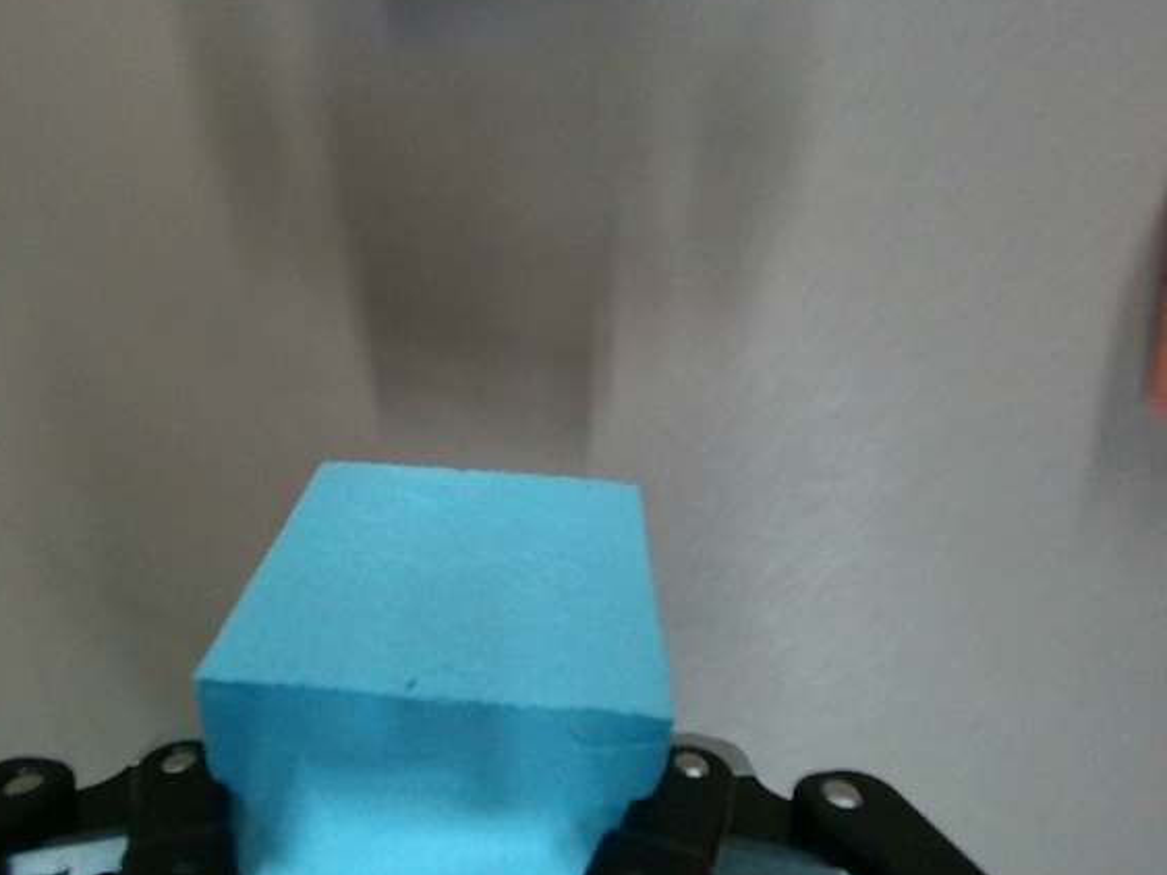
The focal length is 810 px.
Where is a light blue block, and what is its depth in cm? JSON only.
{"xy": [436, 708], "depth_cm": 9.5}
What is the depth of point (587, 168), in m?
0.192
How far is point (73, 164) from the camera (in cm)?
22.0
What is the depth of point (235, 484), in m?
0.251
